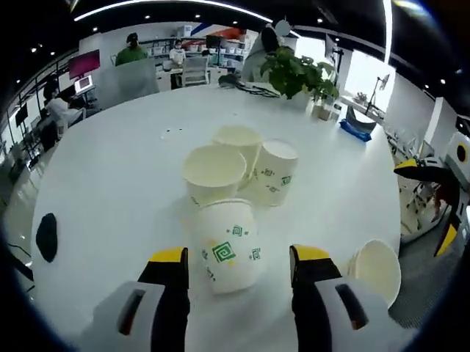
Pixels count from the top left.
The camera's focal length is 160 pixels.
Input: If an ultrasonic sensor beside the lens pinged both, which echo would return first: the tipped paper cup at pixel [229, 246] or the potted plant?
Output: the tipped paper cup
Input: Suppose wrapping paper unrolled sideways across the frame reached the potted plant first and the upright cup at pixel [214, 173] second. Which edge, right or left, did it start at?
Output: right
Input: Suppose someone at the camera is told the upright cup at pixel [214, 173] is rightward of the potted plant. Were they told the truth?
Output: no
